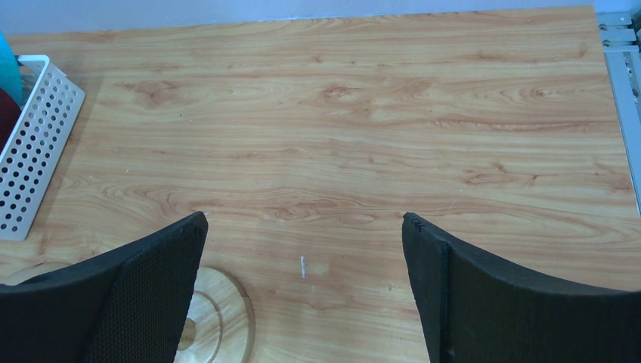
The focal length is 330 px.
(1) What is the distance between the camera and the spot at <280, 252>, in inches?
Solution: 16.4 inches
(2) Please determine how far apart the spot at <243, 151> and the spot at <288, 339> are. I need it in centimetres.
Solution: 26.1 centimetres
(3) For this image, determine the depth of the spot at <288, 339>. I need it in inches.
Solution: 14.8 inches
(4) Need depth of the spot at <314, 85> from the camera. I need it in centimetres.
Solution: 50.0 centimetres
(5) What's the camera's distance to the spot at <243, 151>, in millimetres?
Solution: 480 millimetres
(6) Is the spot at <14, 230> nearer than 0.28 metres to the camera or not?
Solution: No
